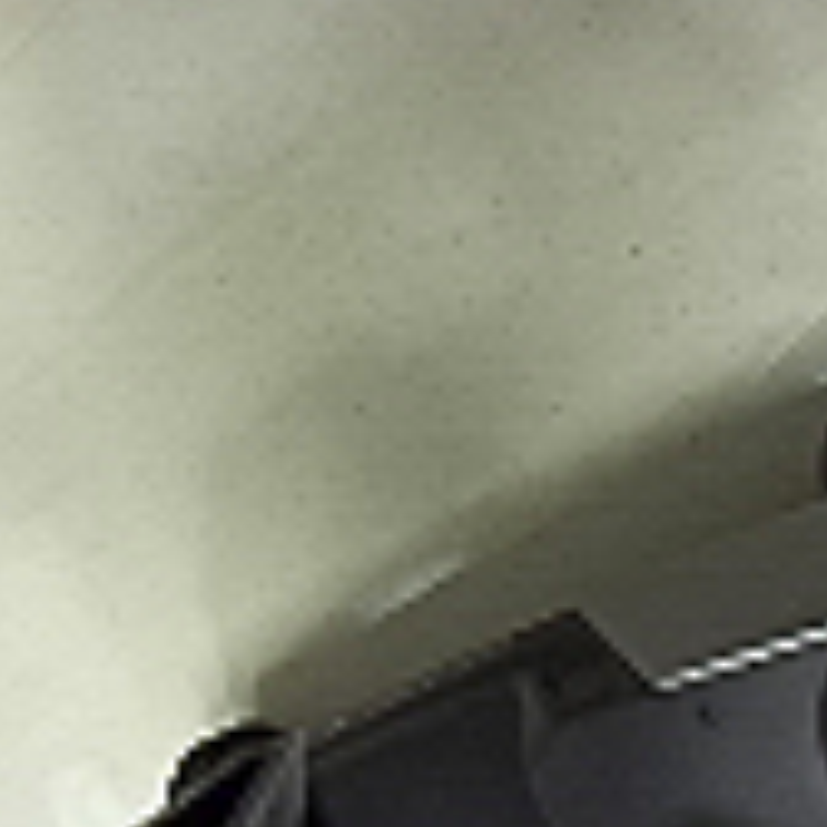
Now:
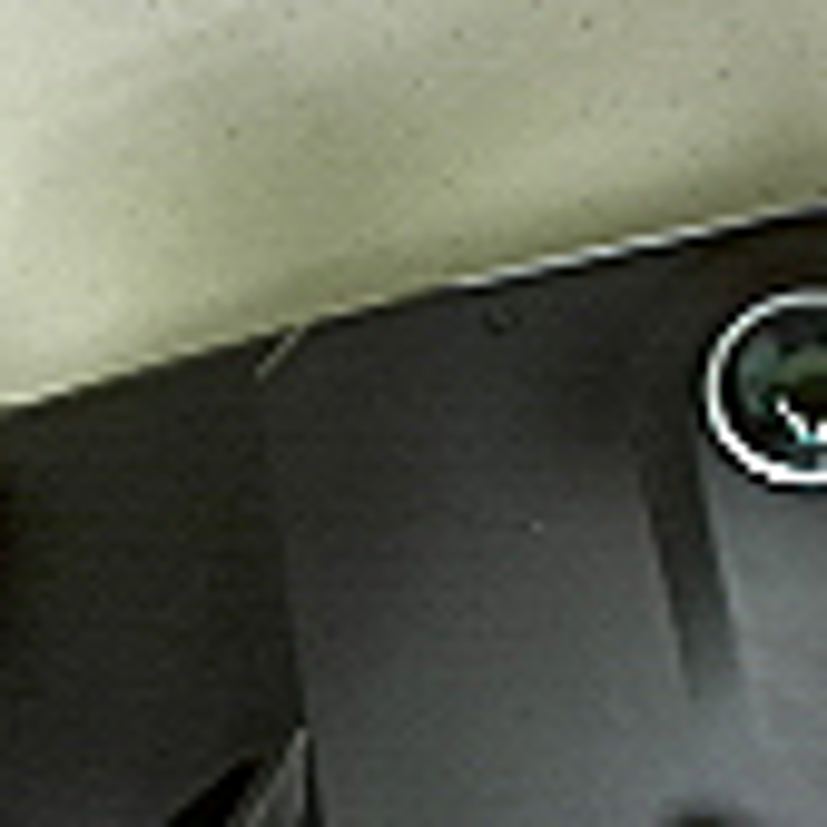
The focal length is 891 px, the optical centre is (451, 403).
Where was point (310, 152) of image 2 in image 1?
[429, 416]
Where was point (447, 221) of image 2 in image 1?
[568, 447]
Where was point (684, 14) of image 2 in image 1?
[718, 229]
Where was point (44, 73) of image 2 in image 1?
[183, 402]
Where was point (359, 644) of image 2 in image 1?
out of view
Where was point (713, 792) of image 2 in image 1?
out of view
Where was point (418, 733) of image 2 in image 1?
out of view
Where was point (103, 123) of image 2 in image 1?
[246, 430]
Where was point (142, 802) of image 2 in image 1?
out of view
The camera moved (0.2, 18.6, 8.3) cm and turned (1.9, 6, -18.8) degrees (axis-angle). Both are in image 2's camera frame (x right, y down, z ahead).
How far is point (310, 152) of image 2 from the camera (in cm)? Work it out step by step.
In image 1: (429, 416)
Lens distortion: small
Without the rotation = (429, 416) rotated by (-1.9, -6, 18.8) degrees = (329, 422)
Disparity in y = 422 - 152 = 270 px
Pixels from centre = 422 - 403 = 19 px
Depth = (focal length * move down - pixels from centre * move ahead) / disparity = (891 * 18.6 - 19 * 8.3) / 270 = (16572.6 - 157.7) / 270 = 16414.9 / 270 = 60.8 cm
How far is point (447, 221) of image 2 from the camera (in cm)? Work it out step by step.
In image 1: (568, 447)
Lens distortion: small
Without the rotation = (568, 447) rotated by (-1.9, -6, 18.8) degrees = (451, 496)
Disparity in y = 496 - 221 = 275 px
Pixels from centre = 496 - 403 = 93 px
Depth = (focal length * move down - pixels from centre * move ahead) / disparity = (891 * 18.6 - 93 * 8.3) / 275 = (16572.6 - 771.9) / 275 = 15800.7 / 275 = 57.5 cm
